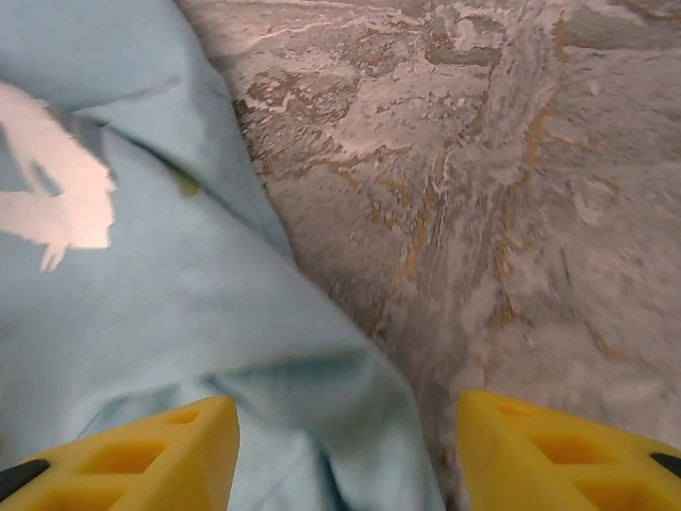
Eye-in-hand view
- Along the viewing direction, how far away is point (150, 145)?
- 158 millimeters
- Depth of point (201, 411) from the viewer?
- 83 millimeters
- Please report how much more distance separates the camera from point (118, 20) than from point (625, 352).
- 81 millimeters
